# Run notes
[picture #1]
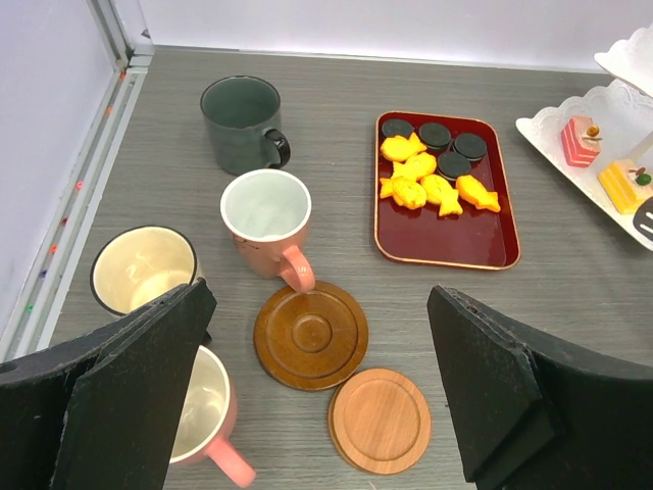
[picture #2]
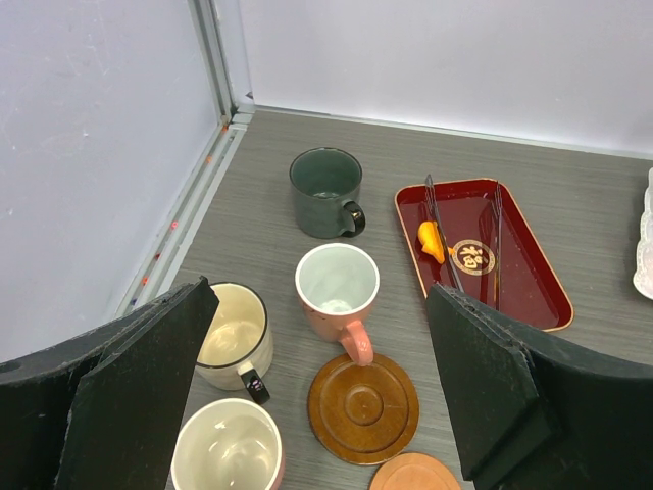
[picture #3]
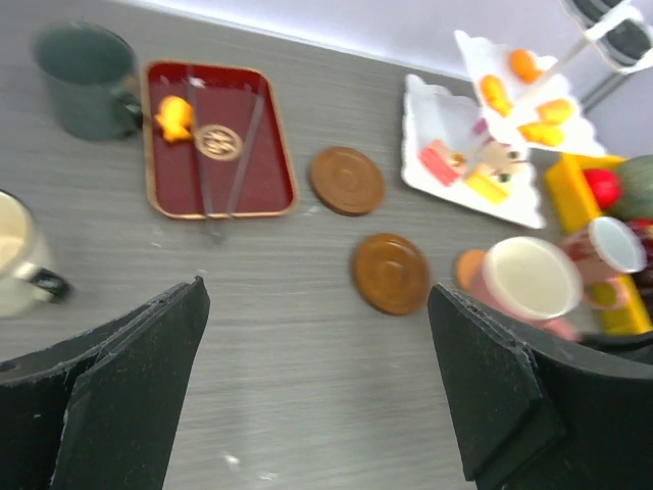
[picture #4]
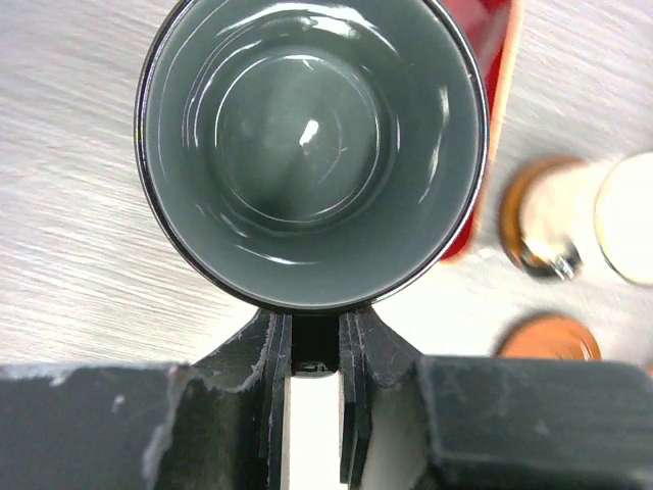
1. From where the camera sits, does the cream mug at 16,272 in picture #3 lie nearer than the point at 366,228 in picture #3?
Yes
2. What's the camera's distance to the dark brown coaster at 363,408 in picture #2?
About 39.6 cm
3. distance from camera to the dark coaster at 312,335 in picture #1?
About 38.8 cm
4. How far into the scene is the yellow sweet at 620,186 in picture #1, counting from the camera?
About 50.3 cm
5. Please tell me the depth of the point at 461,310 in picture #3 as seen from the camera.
About 11.7 cm
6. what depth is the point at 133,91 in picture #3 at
About 41.5 cm
